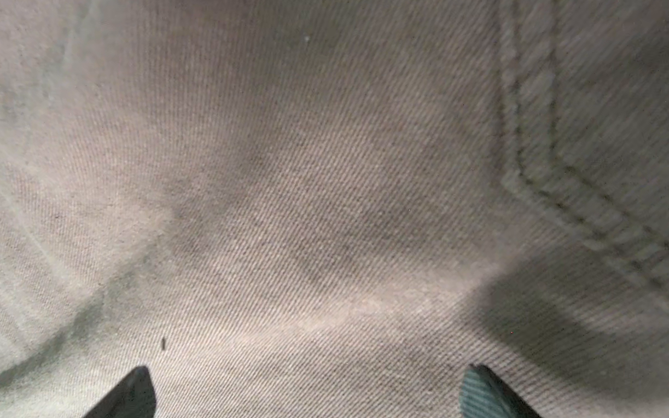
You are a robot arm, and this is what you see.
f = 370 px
Find the real distance, not the image one, between the surface at (x=459, y=288) and the surface at (x=569, y=317). [cm] No need to be exact. Reply in plain English. -> Straight line: 3 cm.
Find the real distance, not the image one, between the surface at (x=254, y=200) and the surface at (x=458, y=161). [cm] No need to be exact. Reply in plain English. -> Straight line: 6 cm.
Find the real distance, not the image one, between the surface at (x=123, y=42) and the surface at (x=476, y=154). [cm] No need to be exact. Reply in plain English. -> Straight line: 11 cm.
How far is the surface at (x=254, y=200) from where the picture was taken? [cm] No need to be exact. Reply in plain English. -> Roughly 12 cm from the viewpoint.
How far away from the viewer does the surface at (x=476, y=154) sit? [cm] No need to be exact. Reply in plain English. -> Roughly 9 cm.
In this picture, how far from the camera is the surface at (x=569, y=317)? [cm] No need to be exact. Reply in plain English. -> The depth is 10 cm.
